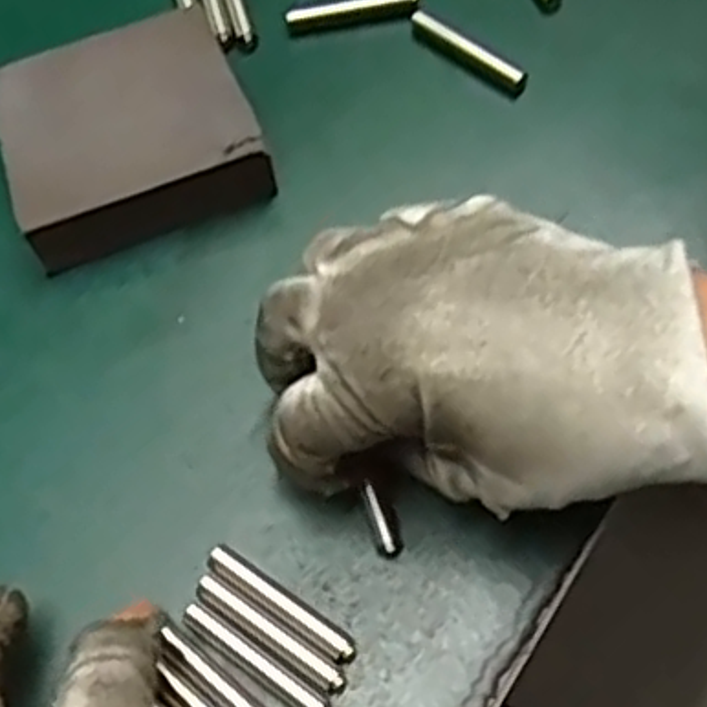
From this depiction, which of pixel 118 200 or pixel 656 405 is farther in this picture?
pixel 118 200

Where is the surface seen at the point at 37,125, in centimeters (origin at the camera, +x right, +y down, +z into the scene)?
(-10.3, -7.4, 35.3)

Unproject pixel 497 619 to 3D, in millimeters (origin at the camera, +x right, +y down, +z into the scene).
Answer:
(40, 74, 294)

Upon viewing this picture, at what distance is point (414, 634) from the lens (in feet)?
0.966

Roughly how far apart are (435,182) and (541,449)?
0.474 ft

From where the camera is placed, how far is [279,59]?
39.3cm

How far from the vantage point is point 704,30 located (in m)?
0.390

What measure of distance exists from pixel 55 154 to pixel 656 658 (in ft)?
2.982

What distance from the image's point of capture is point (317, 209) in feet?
1.195

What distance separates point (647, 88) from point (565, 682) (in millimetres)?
838

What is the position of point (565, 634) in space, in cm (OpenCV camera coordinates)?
(21.7, 28.9, 109.2)

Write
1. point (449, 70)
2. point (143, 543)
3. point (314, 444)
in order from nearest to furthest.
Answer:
1. point (314, 444)
2. point (143, 543)
3. point (449, 70)

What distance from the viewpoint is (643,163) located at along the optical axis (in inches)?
14.56

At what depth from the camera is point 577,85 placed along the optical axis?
0.380 metres

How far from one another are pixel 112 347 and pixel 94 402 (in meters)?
0.019

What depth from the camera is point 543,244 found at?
27.3 centimetres

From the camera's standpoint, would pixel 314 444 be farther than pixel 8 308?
No

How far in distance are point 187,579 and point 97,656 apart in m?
0.050

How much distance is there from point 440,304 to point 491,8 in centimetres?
17.9

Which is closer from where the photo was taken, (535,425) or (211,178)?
(535,425)

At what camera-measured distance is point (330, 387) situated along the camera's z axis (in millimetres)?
268

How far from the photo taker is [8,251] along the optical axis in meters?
0.361

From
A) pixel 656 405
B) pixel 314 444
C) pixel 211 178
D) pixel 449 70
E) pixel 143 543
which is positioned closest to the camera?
pixel 656 405
